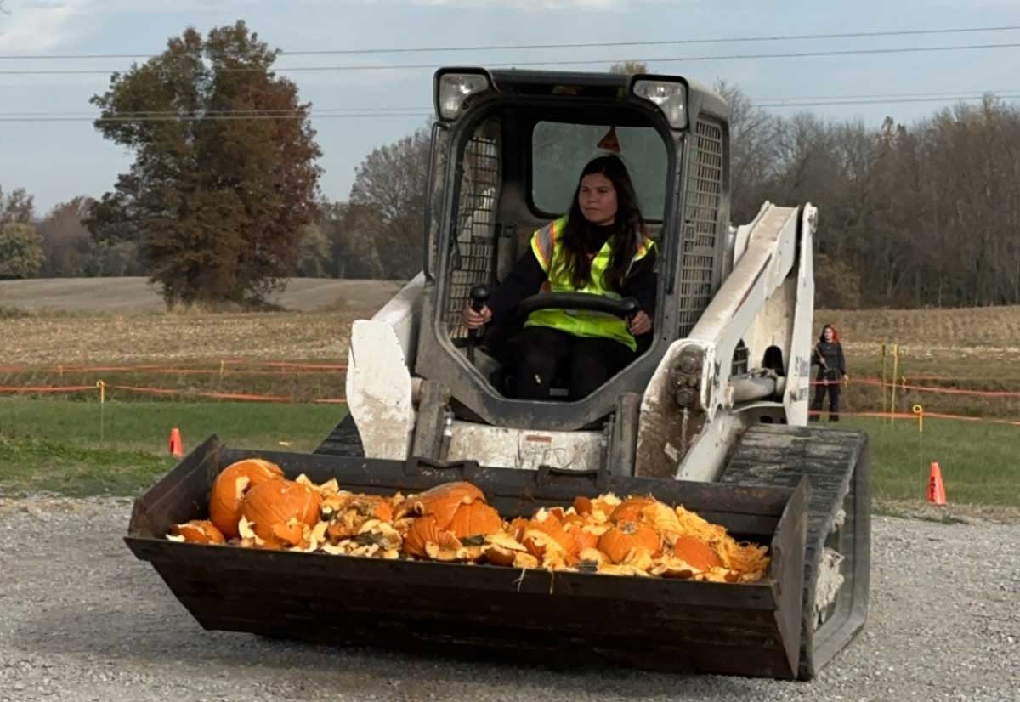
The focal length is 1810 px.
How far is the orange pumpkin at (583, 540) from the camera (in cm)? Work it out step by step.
Edge pixels: (570, 536), (598, 536)
True span ≈ 10.2 cm
Span in the image = 598 − 570 = 28 px
Distance = focal length × true span ÷ span in the image = 1810 × 10.2 ÷ 28 = 659.4 cm
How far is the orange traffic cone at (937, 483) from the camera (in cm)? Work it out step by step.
Edge pixels: (934, 461), (937, 505)
True span ≈ 39.0 cm
Span in the image = √((937 − 934)² + (505 − 461)²) = 44 px
Distance = focal length × true span ÷ span in the image = 1810 × 39.0 ÷ 44 = 1604.3 cm
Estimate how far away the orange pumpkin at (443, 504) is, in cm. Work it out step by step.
Edge pixels: (403, 515), (479, 489)
True span ≈ 30.1 cm
Span in the image = √((479 − 403)² + (515 − 489)²) = 80 px
Distance = focal length × true span ÷ span in the image = 1810 × 30.1 ÷ 80 = 681.0 cm
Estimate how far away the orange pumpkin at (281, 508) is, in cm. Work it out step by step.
Edge pixels: (241, 512), (320, 512)
True span ≈ 29.9 cm
Span in the image = 320 − 241 = 79 px
Distance = focal length × true span ÷ span in the image = 1810 × 29.9 ÷ 79 = 685.1 cm
